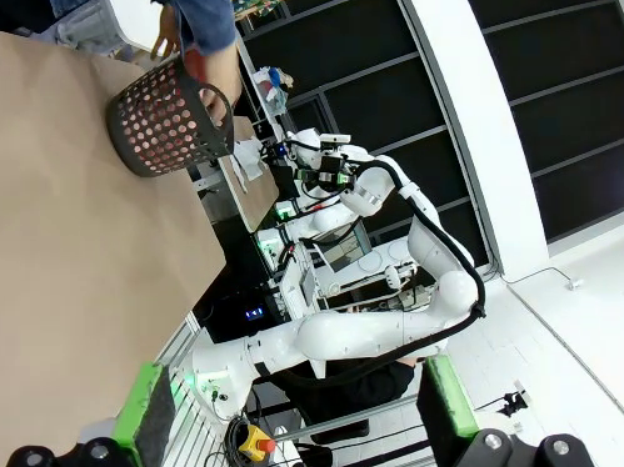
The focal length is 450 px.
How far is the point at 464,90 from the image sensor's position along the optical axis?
13.015ft

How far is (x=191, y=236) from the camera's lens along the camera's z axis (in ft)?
3.462

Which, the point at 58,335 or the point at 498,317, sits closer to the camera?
the point at 58,335

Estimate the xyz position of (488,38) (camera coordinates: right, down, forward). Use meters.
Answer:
(1.700, -1.882, 3.868)

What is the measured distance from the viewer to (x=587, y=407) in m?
2.260

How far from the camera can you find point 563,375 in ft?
8.569

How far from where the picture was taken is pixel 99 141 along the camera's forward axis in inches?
30.11

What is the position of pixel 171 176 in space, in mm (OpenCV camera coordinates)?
(-341, -140, 1068)

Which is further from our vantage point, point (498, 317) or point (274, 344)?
point (498, 317)

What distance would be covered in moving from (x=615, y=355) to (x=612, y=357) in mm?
37

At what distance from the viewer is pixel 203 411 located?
103.5 cm

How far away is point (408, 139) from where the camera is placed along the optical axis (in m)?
4.334

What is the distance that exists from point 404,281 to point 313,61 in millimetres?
2484

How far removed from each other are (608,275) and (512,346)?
3.727 ft

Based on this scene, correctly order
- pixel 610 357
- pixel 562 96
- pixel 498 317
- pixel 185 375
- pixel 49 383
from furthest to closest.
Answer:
1. pixel 562 96
2. pixel 498 317
3. pixel 610 357
4. pixel 185 375
5. pixel 49 383

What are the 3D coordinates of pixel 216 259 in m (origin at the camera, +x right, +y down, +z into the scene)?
(-0.249, 0.067, 1.171)

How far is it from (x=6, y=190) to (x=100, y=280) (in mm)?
208

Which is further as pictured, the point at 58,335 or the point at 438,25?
the point at 438,25

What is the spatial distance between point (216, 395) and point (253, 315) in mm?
1820

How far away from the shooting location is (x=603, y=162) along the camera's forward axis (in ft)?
13.168

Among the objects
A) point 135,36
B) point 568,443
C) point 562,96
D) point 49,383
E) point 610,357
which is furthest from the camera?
point 562,96

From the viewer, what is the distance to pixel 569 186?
411.0 centimetres

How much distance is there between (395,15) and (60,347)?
4.443m
